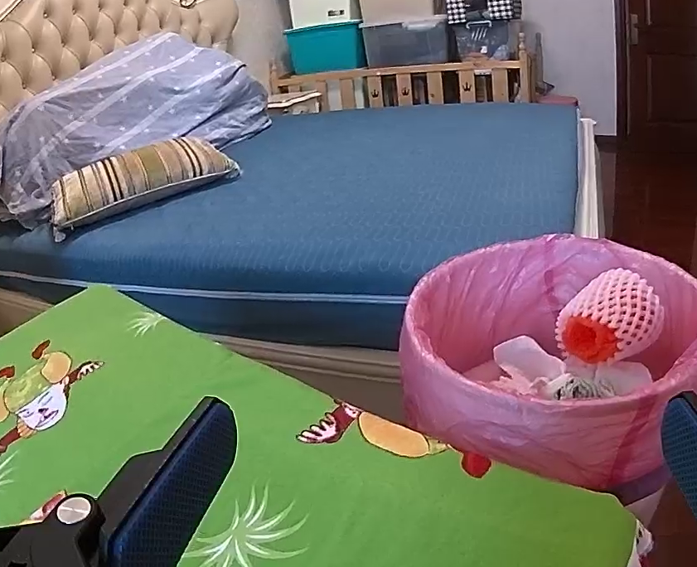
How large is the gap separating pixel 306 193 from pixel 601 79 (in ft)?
10.472

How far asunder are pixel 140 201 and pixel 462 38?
2.397 m

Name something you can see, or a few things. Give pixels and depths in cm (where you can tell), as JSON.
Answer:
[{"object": "pink foam fruit net", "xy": [612, 312]}, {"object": "pink bag", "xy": [534, 433], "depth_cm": 25.9}]

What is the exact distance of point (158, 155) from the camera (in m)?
1.353

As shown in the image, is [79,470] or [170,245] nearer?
[79,470]

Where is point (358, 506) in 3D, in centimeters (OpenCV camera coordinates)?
(0.1, 11.6, 25.1)

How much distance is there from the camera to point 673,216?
2.189 meters

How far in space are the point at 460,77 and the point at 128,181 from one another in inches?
90.44

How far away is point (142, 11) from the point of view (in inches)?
85.50

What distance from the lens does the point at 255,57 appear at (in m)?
3.172

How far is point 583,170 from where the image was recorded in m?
1.364

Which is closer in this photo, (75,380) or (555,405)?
(555,405)

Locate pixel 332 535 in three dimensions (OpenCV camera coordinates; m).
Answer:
(-0.013, 0.126, 0.237)

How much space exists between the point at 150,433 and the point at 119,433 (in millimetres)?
26

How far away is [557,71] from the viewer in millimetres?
3443

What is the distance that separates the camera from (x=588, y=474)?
0.263 meters

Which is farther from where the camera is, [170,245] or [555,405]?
[170,245]

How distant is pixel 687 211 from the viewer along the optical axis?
7.201 feet
